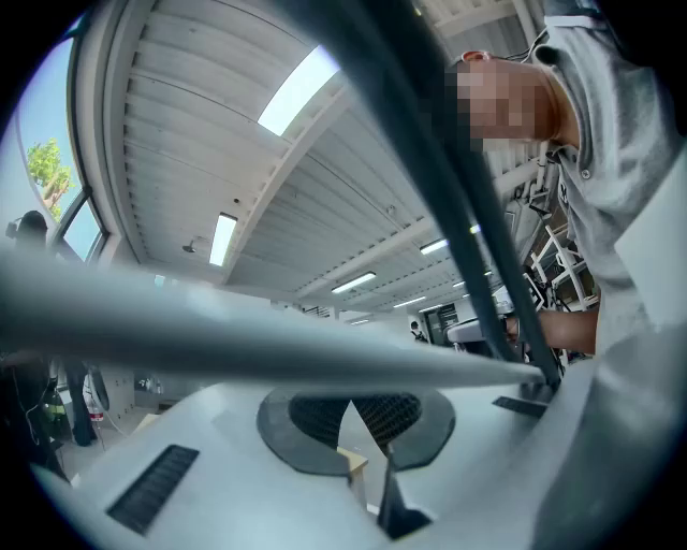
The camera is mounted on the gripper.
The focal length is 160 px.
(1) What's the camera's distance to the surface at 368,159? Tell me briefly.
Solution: Depth: 1.42 m.
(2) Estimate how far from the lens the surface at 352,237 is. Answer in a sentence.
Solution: It's roughly 2.59 m from the lens.
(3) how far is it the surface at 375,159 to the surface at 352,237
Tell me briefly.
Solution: Looks like 1.31 m.
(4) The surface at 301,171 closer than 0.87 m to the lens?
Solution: no
